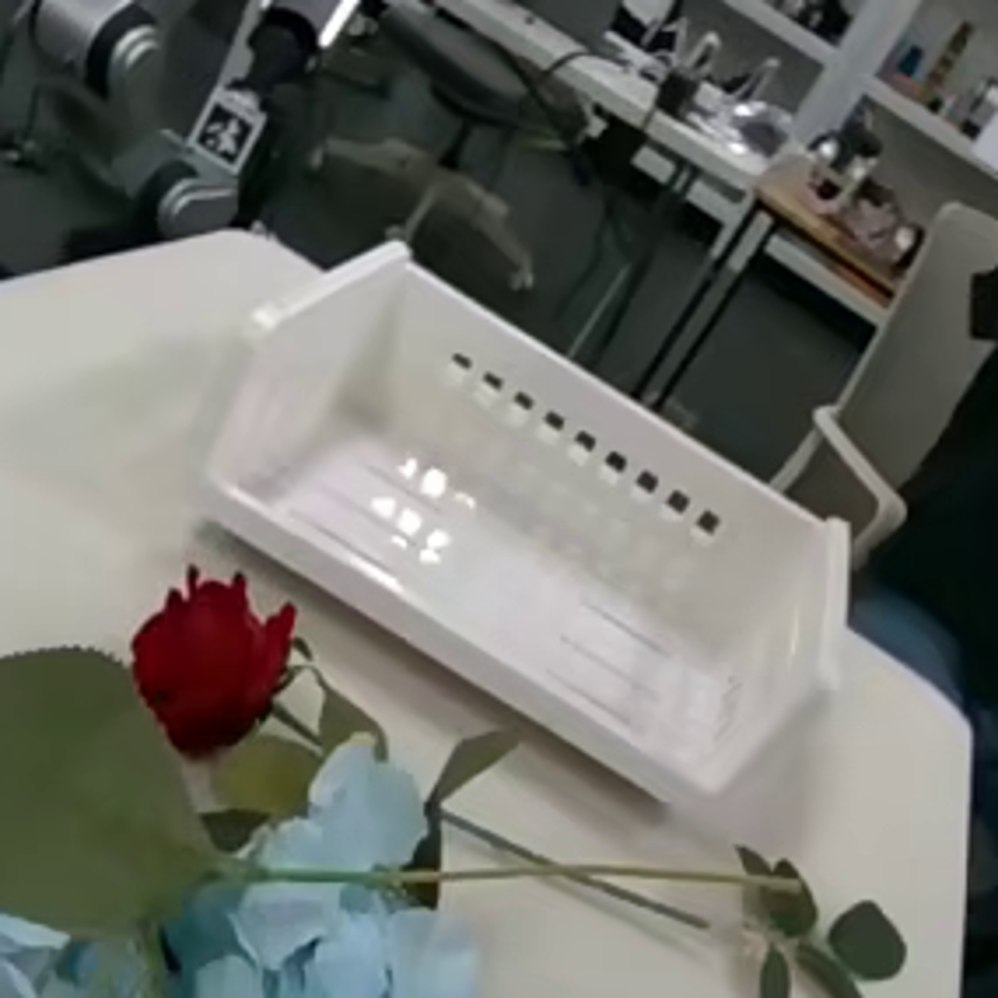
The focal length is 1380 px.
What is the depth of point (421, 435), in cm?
95.7
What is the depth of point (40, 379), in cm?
80.4
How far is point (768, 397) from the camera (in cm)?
439.5
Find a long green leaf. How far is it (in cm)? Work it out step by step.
Location: (57, 786)
Opposite edges: (10, 658), (115, 933)
Span in pixels = √((115 − 10)² + (933 − 658)²) = 294 px
Actual span ≈ 8.9 cm
Depth = focal length × actual span ÷ span in pixels = 1380 × 8.9 ÷ 294 = 41.8 cm
